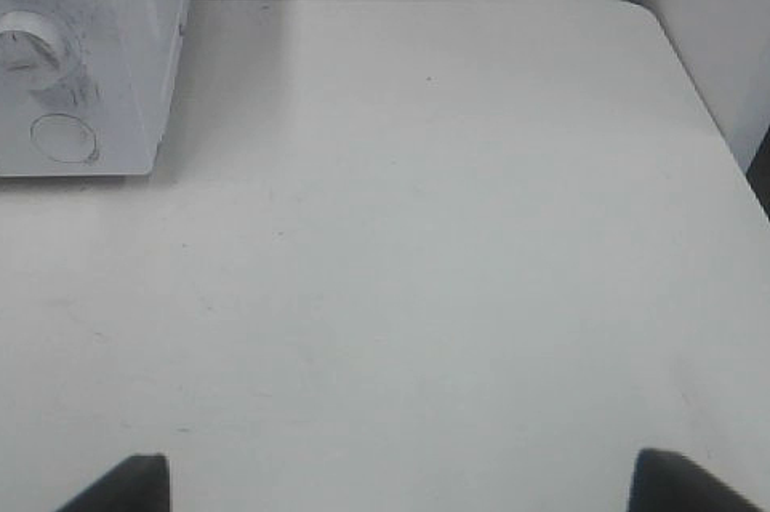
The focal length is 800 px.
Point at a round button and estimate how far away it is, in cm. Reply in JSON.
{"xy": [64, 136], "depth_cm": 47.5}
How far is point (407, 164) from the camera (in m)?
0.551
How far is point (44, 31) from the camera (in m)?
0.412
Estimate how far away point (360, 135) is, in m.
0.569
